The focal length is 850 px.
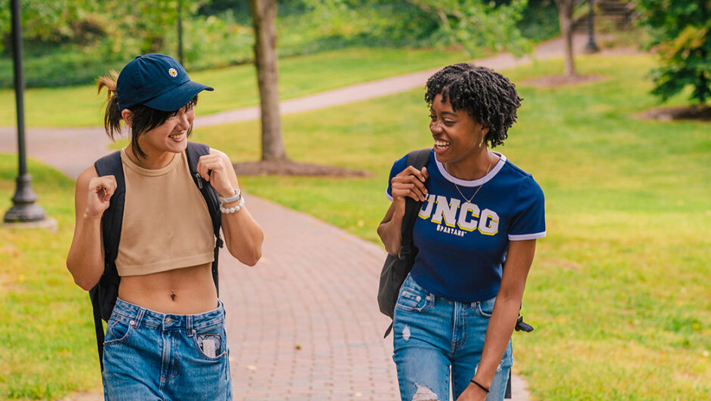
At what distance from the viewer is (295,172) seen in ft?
59.6

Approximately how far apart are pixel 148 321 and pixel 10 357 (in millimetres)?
3866

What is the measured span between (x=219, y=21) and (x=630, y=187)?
9918 mm

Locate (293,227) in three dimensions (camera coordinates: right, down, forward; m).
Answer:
(-0.87, 0.38, 11.98)

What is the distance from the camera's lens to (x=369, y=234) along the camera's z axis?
11.3m

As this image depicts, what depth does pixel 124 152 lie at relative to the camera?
2.93m

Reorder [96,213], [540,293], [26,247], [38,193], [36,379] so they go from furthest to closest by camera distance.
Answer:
[38,193] → [26,247] → [540,293] → [36,379] → [96,213]

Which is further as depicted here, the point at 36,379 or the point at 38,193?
the point at 38,193

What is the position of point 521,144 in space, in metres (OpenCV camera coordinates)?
(4.66, -1.57, 23.84)

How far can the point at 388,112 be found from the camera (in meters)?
29.8

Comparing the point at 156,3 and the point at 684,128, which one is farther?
the point at 684,128

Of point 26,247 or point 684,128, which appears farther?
point 684,128

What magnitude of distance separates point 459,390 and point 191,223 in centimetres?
115

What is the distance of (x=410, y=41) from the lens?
43.2 meters

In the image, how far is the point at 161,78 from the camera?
2.79 m

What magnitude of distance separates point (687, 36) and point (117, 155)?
919 inches

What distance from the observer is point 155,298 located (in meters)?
2.88

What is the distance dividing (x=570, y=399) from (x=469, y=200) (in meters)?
2.92

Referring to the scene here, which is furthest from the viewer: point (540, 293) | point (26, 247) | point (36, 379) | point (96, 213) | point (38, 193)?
point (38, 193)

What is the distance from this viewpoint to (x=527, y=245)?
9.56 ft

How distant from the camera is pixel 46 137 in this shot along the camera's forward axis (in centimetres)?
2721

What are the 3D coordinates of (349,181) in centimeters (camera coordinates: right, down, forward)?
(-13, -39, 1742)

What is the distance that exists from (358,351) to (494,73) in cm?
387
